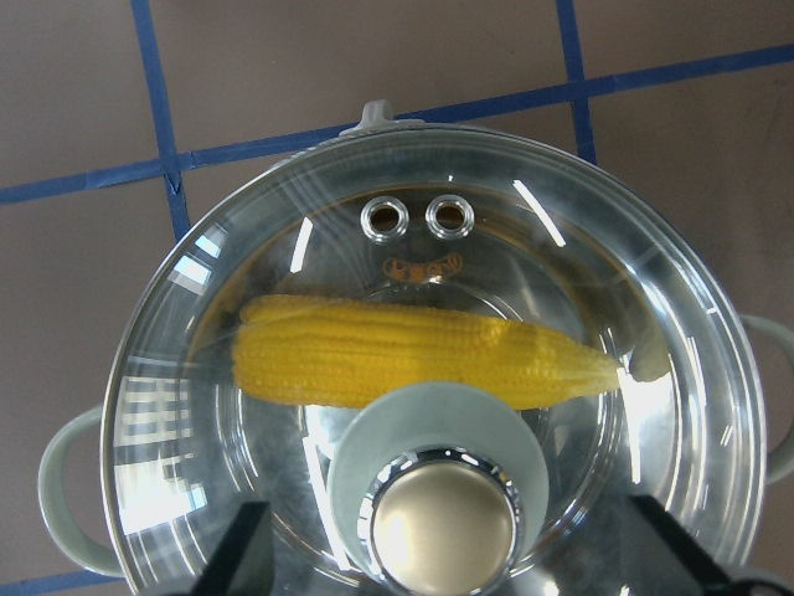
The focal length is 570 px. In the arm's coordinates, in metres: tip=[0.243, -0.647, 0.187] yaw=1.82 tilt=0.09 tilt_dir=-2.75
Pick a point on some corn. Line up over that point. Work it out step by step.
Corn: pixel (304, 350)
Spot straight below the gripper: (443, 509)
Error right in the picture ≈ -0.054 m
Error up in the picture ≈ 0.036 m
Picture right, in the arm's axes = (cos(yaw), sin(yaw)) = (cos(1.82), sin(1.82)) = (-0.247, 0.969)
Picture up, in the arm's axes = (-sin(yaw), cos(yaw)) = (-0.969, -0.247)
Move = error right × picture right + error up × picture up = -0.054 × (-0.247, 0.969) + 0.036 × (-0.969, -0.247) = (-0.022, -0.061) m
Goal = tip + move = (0.243, -0.647) + (-0.022, -0.061) = (0.221, -0.708) m
Length of the move = √((-0.022)² + (-0.061)²) = 0.065 m
Lined up before the move (within 0.02 m)? 0.065 ≥ 0.02, so no
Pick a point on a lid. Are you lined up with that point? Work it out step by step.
Lid: pixel (453, 220)
Spot straight below the gripper: (443, 509)
Error right in the picture ≈ 0.010 m
Error up in the picture ≈ 0.088 m
Picture right, in the arm's axes = (cos(yaw), sin(yaw)) = (cos(1.82), sin(1.82)) = (-0.247, 0.969)
Picture up, in the arm's axes = (-sin(yaw), cos(yaw)) = (-0.969, -0.247)
Move = error right × picture right + error up × picture up = 0.010 × (-0.247, 0.969) + 0.088 × (-0.969, -0.247) = (-0.088, -0.012) m
Goal = tip + move = (0.243, -0.647) + (-0.088, -0.012) = (0.155, -0.659) m
Length of the move = √((-0.088)² + (-0.012)²) = 0.089 m
Lined up (within 0.02 m)? 0.089 ≥ 0.02, so no
